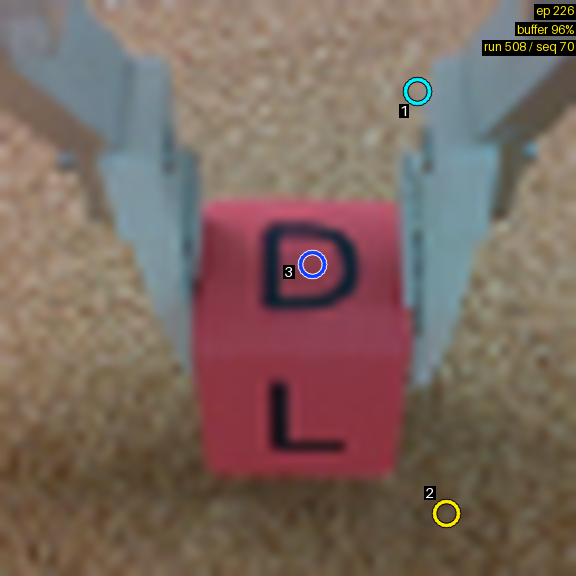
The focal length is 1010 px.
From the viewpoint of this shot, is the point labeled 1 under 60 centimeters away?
yep
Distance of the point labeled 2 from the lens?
The image puts the point labeled 2 at a depth of 18.7 centimeters.
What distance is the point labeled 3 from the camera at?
The z-distance from the camera to the point labeled 3 is 16.5 centimeters.
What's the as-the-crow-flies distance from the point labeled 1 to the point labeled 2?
The Euclidean distance from the point labeled 1 to the point labeled 2 measures 13.2 centimeters.
